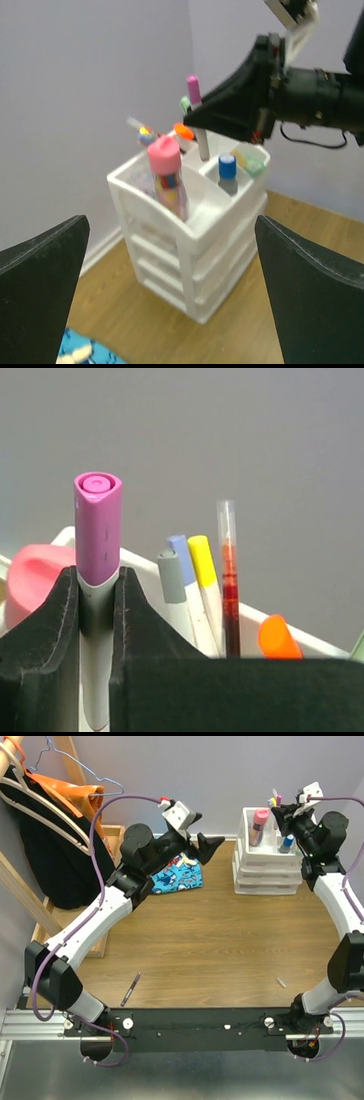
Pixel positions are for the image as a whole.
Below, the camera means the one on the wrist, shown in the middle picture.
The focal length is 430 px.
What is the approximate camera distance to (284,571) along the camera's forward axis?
0.468 metres

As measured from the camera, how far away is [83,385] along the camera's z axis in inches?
15.84

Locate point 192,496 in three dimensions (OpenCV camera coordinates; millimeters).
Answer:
(9, -56, 443)

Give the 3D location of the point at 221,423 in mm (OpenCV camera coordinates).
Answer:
(35, -115, 389)

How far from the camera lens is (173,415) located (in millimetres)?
397

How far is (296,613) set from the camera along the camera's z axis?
0.497 metres

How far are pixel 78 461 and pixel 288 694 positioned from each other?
0.454 m

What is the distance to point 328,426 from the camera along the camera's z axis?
1.203 ft

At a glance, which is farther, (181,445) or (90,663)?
(181,445)

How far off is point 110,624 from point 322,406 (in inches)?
11.81

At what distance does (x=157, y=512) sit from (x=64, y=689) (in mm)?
390

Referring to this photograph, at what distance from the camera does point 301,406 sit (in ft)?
1.190

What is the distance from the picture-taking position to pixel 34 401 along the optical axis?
0.428m

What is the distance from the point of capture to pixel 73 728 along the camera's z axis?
101 mm

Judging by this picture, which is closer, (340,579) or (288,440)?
(288,440)

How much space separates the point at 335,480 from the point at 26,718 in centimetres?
38.1

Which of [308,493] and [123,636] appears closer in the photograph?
[123,636]
